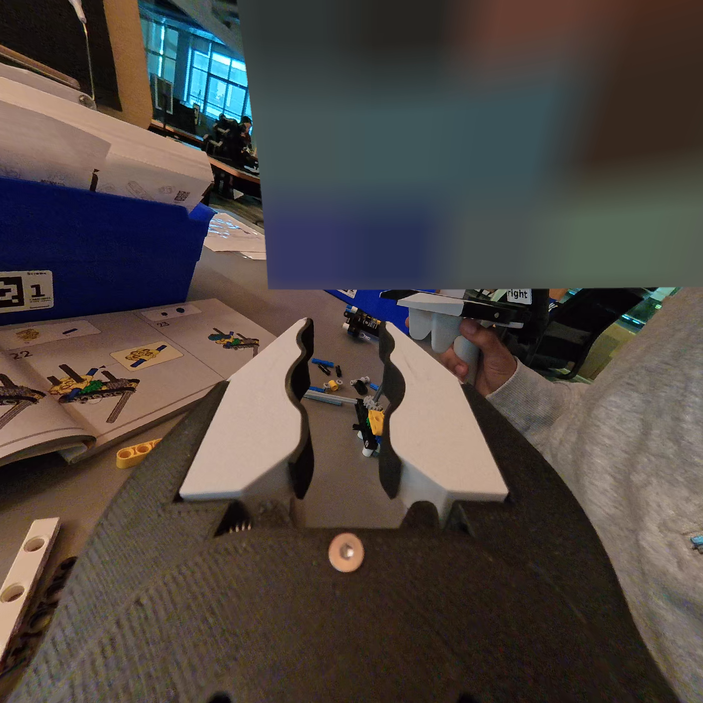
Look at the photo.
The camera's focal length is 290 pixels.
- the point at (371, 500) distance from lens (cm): 19.9
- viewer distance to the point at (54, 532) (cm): 12.1
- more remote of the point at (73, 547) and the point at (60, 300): point at (60, 300)
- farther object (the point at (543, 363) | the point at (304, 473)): point at (543, 363)
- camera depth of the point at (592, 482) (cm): 21.4
